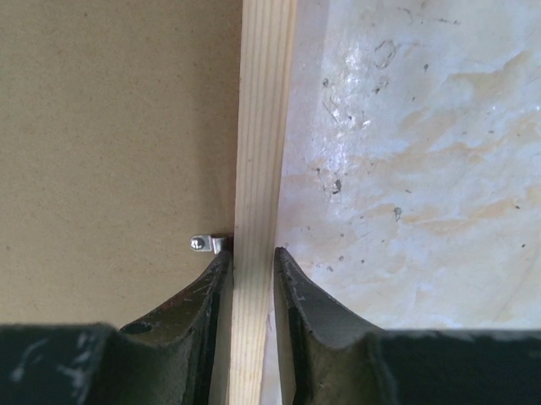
Operator: Which way to the small screw from the tool tip, left or right?
Robot: Left
Operator: the depth at the small screw (centimetres)?
Robot: 15.8 cm
